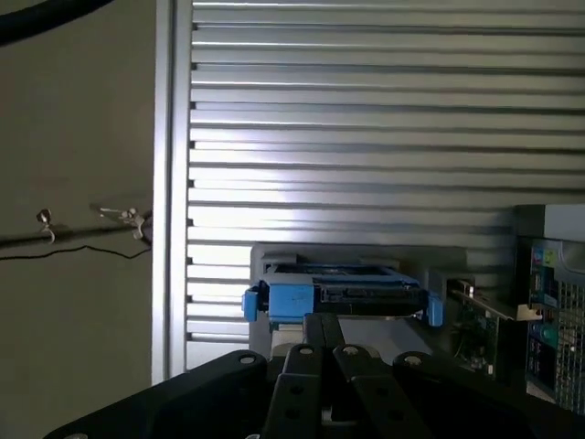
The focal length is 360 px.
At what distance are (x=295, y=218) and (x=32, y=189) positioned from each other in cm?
130.6

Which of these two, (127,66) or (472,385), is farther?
(127,66)

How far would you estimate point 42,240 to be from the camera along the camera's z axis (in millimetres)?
1269

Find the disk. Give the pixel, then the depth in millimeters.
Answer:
(338, 294), 216 millimeters

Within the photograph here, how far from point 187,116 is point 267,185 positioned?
0.110 m

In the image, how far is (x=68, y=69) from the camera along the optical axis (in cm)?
125.7

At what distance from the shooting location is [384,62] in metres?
0.365

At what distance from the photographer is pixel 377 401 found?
80 mm

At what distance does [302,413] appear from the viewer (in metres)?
0.076

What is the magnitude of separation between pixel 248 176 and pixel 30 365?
54.65 inches

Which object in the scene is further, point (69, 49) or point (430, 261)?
point (69, 49)

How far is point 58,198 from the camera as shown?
1.268 meters

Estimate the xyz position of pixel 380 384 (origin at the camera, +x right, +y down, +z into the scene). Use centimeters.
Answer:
(2.2, 3.9, 8.7)

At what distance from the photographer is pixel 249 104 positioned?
373 millimetres

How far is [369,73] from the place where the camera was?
36.5cm

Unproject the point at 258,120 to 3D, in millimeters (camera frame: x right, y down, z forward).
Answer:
(-35, -106, 371)

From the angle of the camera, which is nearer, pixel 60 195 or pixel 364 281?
pixel 364 281

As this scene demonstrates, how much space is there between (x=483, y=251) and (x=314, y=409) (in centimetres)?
34.6
